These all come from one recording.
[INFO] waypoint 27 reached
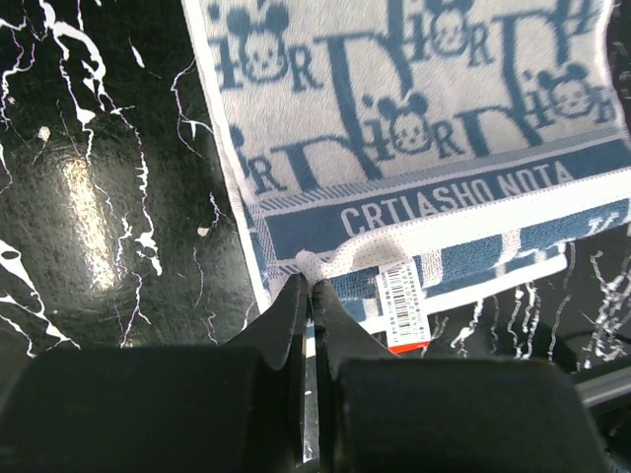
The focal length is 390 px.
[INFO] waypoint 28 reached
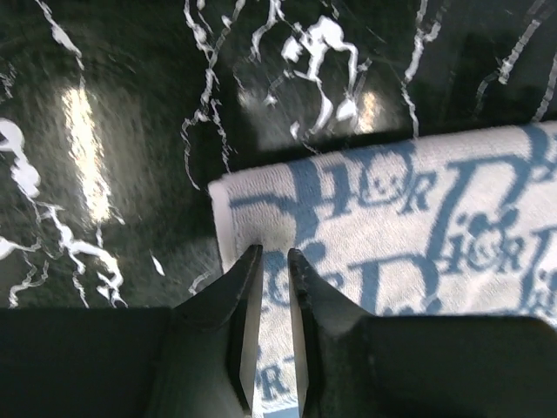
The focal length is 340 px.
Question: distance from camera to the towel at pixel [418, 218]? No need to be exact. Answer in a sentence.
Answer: Seen from the camera, the towel at pixel [418, 218] lies at a depth of 166 mm.

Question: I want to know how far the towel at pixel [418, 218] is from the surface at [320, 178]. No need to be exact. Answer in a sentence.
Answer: Measured in 3D, the distance from the towel at pixel [418, 218] to the surface at [320, 178] is 57 mm.

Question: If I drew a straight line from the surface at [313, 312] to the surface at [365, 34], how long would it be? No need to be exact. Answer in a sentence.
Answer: The real-world distance between the surface at [313, 312] and the surface at [365, 34] is approximately 112 mm.

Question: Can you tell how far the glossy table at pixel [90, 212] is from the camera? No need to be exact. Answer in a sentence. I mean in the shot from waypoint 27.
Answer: The distance from the camera to the glossy table at pixel [90, 212] comes out to 204 mm.

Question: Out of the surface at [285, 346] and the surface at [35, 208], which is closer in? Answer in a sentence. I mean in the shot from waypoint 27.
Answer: Between the surface at [285, 346] and the surface at [35, 208], the one more in the foreground is the surface at [285, 346].

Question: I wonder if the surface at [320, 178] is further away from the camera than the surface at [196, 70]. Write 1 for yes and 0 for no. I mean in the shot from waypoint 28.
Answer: 1

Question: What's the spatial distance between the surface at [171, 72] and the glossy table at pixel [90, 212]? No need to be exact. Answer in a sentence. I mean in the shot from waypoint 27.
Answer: The surface at [171, 72] and the glossy table at pixel [90, 212] sit about 85 mm from each other.

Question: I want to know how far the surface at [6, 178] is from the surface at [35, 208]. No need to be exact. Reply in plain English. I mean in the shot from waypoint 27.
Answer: Straight-line distance, the surface at [6, 178] to the surface at [35, 208]: 18 mm.

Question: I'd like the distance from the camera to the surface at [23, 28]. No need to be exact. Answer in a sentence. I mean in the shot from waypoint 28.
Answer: As far as I can tell, the surface at [23, 28] is 106 mm from the camera.

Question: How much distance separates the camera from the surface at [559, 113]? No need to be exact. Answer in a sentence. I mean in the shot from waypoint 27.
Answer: From where the picture was taken, the surface at [559, 113] is about 258 mm away.

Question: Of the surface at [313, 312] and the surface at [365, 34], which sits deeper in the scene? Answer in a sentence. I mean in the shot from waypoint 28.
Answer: When the surface at [313, 312] and the surface at [365, 34] are compared by camera distance, the farther is the surface at [365, 34].

